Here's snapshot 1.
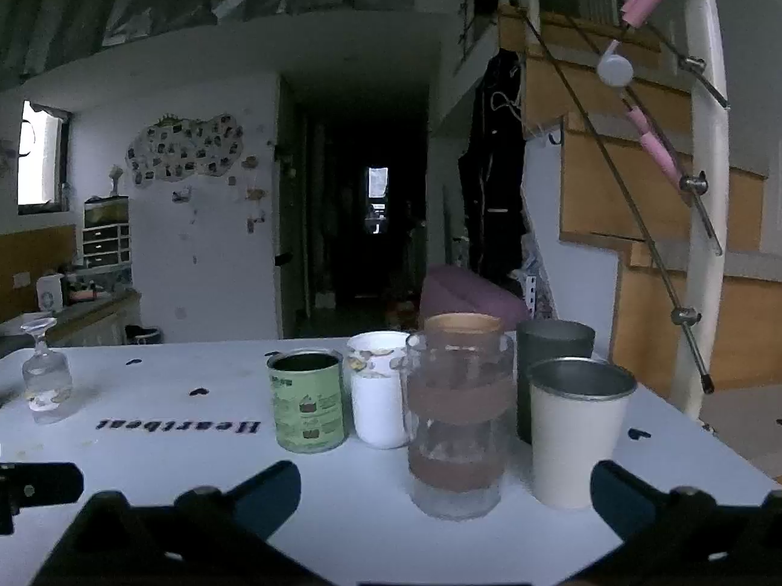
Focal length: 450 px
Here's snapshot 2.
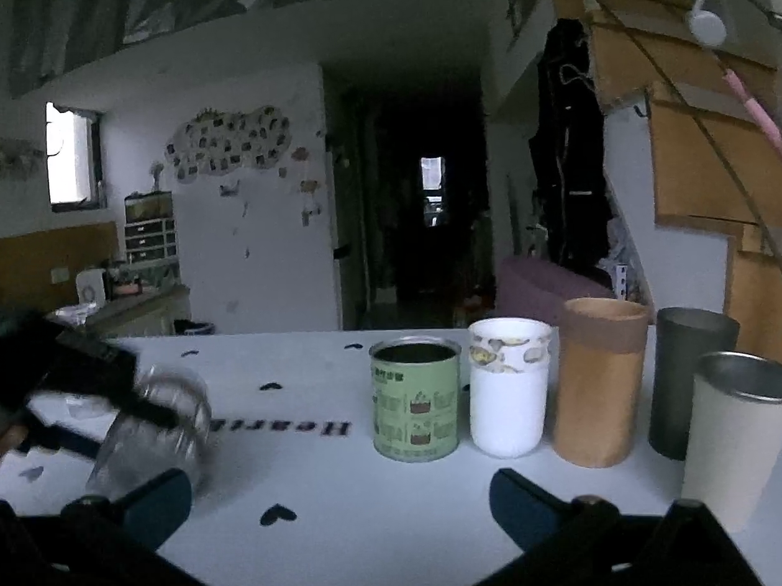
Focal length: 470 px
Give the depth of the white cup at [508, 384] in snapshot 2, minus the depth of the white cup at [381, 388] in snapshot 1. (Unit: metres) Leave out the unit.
-0.069
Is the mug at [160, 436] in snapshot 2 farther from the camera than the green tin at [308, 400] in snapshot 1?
no
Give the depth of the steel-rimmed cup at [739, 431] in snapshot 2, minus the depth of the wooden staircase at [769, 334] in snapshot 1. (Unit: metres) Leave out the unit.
-0.522
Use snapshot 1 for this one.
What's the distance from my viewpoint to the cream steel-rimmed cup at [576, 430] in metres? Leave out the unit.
0.290
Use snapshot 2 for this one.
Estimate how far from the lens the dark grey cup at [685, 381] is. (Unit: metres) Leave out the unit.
0.273
